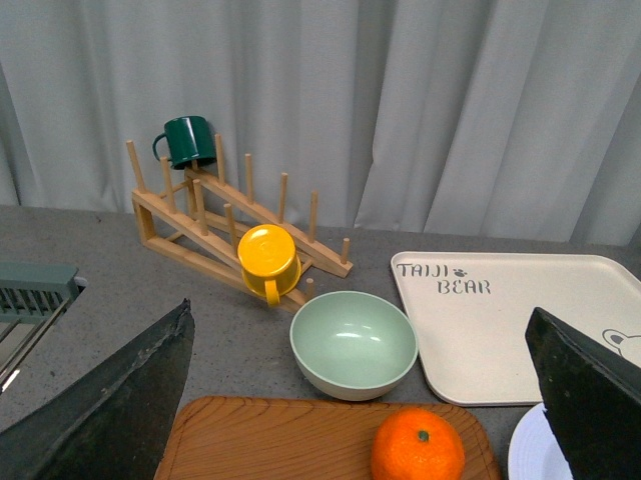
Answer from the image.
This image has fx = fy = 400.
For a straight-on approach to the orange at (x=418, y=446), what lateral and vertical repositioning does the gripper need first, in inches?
right: 3 inches, then down: 9 inches
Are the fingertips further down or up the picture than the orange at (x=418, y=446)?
up
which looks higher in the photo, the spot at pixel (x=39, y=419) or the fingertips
the fingertips
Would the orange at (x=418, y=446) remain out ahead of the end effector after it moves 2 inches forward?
yes
